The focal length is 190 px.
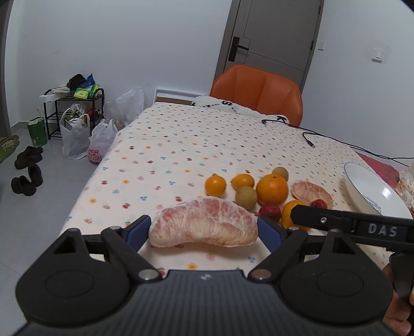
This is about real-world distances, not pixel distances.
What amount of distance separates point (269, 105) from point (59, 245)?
3.292 feet

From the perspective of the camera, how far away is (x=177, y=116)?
423 millimetres

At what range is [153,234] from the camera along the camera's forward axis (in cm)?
13.3

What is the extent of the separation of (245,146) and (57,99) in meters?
1.80

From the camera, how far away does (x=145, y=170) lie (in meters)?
0.24

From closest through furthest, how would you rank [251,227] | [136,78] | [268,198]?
[251,227]
[268,198]
[136,78]

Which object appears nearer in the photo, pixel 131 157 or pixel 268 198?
pixel 268 198

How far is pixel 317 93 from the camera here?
1.38 m

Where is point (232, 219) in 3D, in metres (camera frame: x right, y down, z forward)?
(0.020, 0.035, 0.143)

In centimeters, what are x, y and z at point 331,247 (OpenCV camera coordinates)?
(5.9, 3.5, 7.2)

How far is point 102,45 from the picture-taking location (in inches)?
49.28

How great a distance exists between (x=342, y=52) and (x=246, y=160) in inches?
60.92

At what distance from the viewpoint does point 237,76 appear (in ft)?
2.94

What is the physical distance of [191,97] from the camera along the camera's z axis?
1620mm

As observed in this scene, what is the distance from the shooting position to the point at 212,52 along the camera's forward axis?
1.42 meters

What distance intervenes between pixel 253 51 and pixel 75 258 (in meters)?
1.80

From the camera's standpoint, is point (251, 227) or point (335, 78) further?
point (335, 78)
